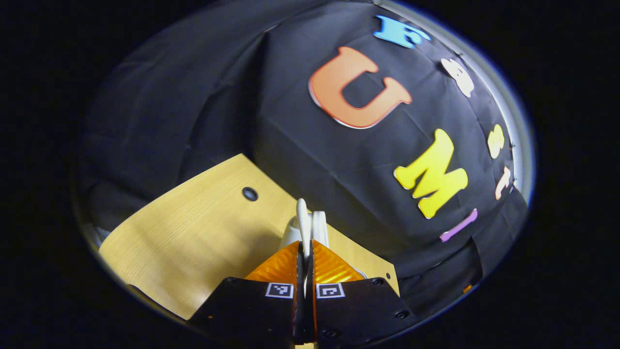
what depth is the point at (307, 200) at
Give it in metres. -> About 0.560 metres from the camera.
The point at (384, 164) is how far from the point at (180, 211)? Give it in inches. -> Roughly 22.7 inches in a straight line.
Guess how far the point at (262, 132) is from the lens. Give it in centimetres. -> Estimated at 46.9 centimetres.
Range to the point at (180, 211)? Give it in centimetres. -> Its depth is about 21.4 centimetres.
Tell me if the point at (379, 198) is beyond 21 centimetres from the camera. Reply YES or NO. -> YES
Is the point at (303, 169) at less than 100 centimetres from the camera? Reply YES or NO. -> YES
